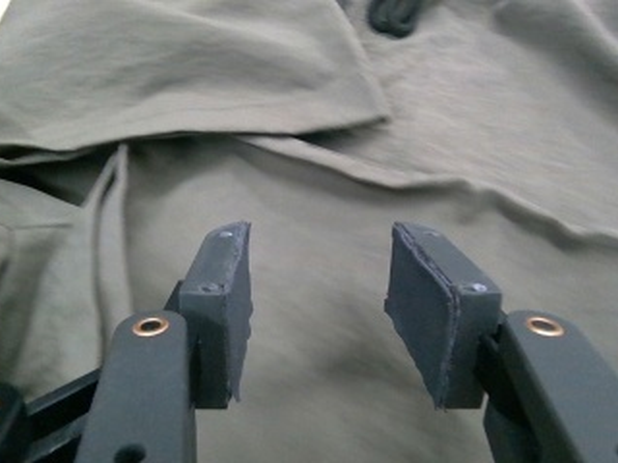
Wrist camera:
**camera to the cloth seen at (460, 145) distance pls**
approximately 173mm

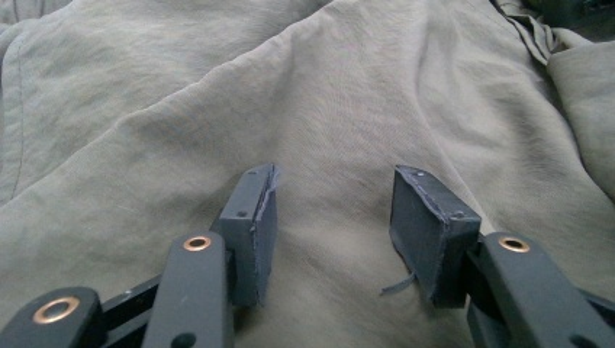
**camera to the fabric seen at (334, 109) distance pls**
approximately 125mm

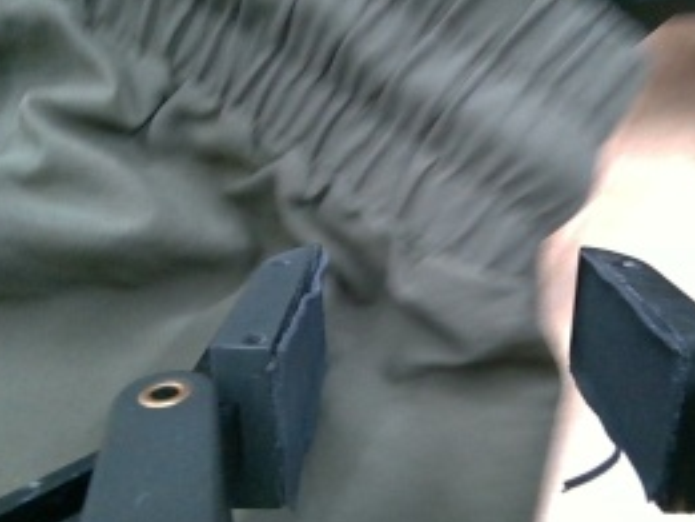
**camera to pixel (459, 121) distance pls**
approximately 140mm

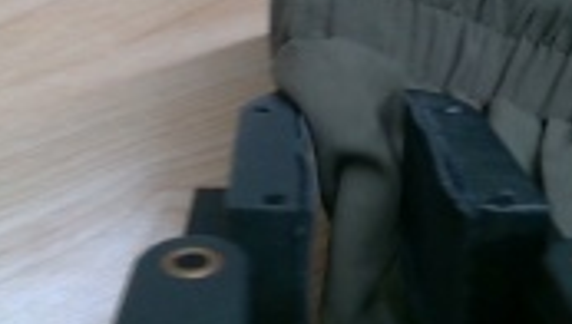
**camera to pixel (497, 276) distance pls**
approximately 77mm

